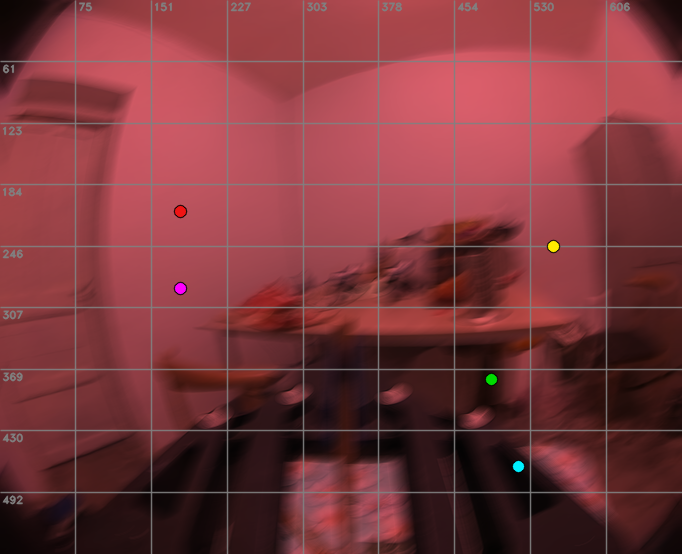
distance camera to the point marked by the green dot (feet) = 4.1
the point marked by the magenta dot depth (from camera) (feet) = 4.3
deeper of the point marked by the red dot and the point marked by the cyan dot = point marked by the red dot
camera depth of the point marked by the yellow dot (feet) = 4.8
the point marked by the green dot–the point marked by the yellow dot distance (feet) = 3.5
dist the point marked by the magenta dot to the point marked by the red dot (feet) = 1.6
